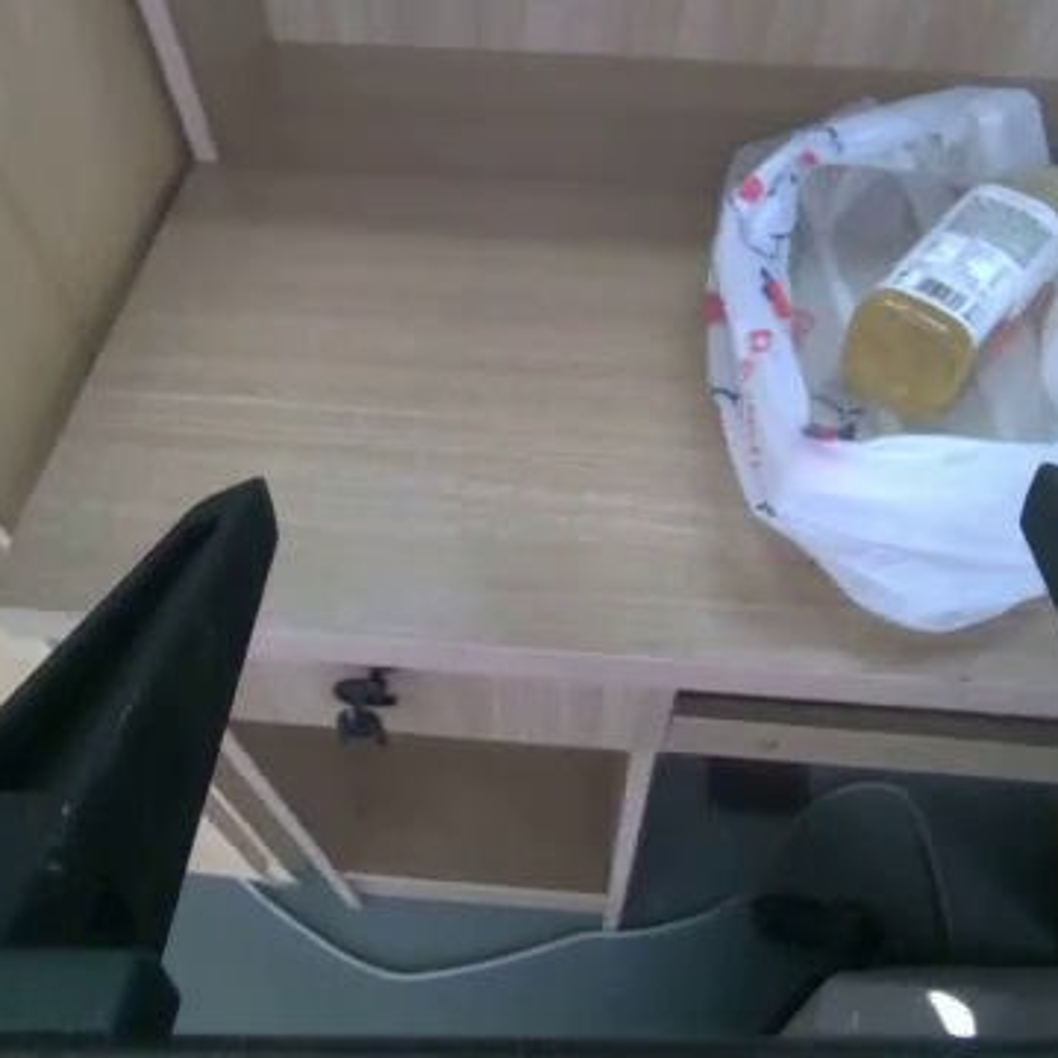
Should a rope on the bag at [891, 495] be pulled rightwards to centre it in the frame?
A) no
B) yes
A
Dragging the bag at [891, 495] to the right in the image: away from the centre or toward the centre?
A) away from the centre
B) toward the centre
A
